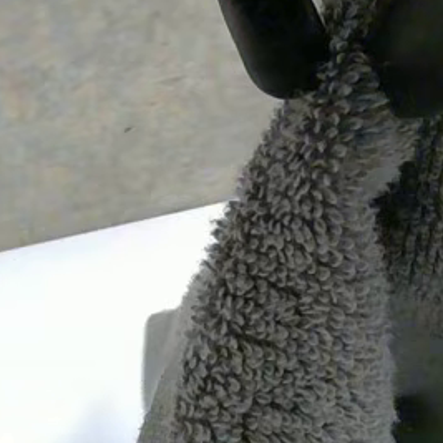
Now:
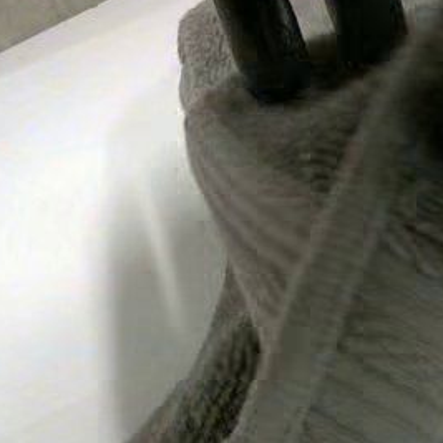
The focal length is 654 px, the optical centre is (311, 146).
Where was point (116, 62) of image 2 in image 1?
[47, 342]
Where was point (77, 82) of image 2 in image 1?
[1, 358]
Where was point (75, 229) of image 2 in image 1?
out of view
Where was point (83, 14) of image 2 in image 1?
[43, 245]
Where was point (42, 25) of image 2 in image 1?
[0, 246]
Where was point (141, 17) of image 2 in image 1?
[90, 282]
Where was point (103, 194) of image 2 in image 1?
out of view
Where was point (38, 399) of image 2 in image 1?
out of view
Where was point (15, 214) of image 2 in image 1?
out of view
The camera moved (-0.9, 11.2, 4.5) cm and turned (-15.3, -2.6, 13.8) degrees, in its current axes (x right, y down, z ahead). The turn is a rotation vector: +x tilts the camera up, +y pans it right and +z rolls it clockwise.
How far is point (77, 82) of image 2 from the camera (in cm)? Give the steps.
Match in image 1: (1, 358)
Lens distortion: small
Corrected for the turn = (1, 358) rotated by (15.3, 2.6, -13.8) degrees = (88, 234)
Disparity in y = 234 - 82 = 152 px
Pixels from centre = 234 - 146 = 88 px
Depth = (focal length × move down - pixels from centre × move ahead) / disparity = (654 × 11.2 - 88 × 4.5) / 152 = (7324.8 - 396) / 152 = 6928.8 / 152 = 45.6 cm
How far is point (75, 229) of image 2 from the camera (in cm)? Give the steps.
Match in image 1: out of view, so can't triangulate
Depth by eye ≈ 28.1 cm
